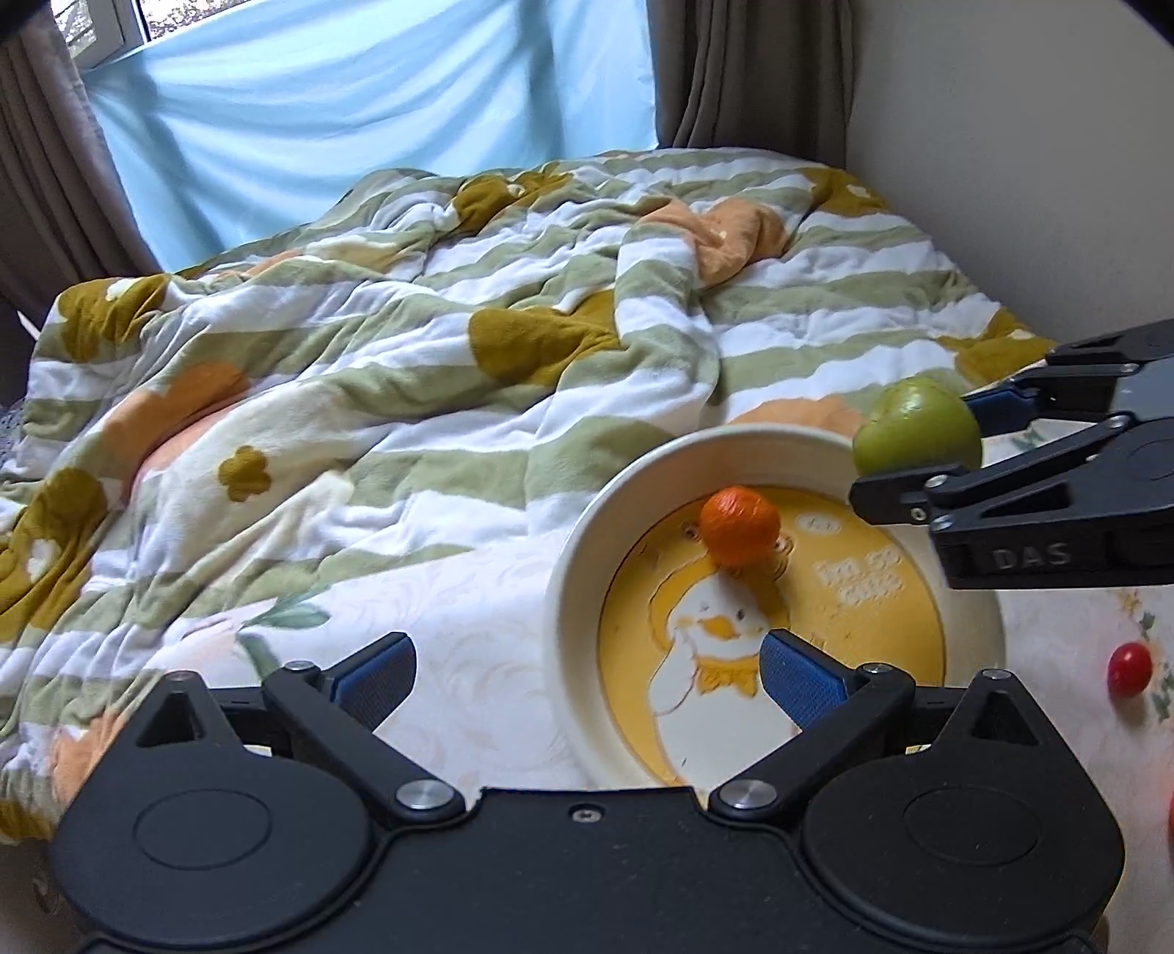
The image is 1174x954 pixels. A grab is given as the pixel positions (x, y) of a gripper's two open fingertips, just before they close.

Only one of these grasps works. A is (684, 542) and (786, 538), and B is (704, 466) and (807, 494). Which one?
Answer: A

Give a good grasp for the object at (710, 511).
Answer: [[677, 527], [795, 556]]

